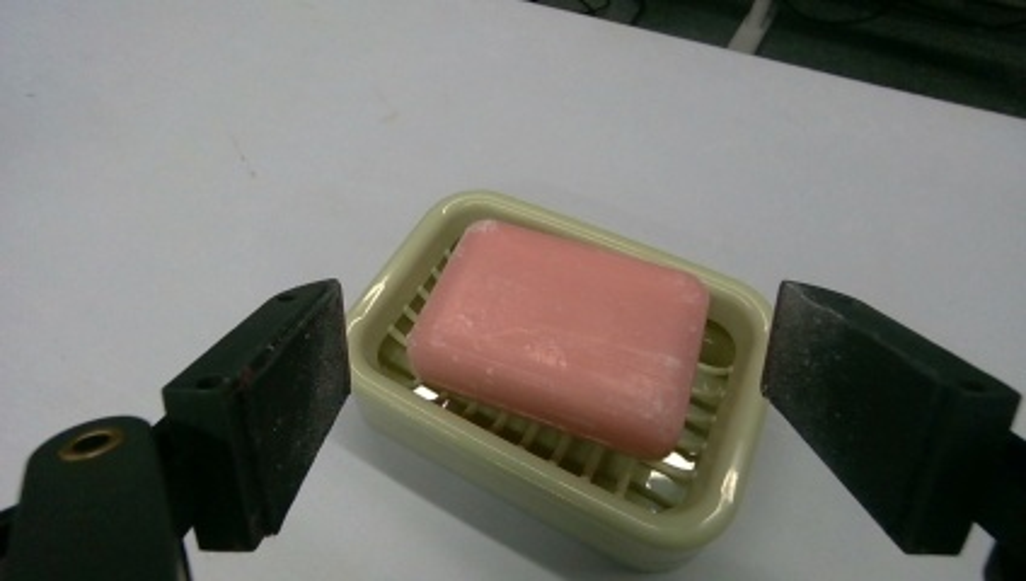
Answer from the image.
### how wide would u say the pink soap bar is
I'd put it at 53 mm.

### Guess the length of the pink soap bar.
Somewhere around 75 mm.

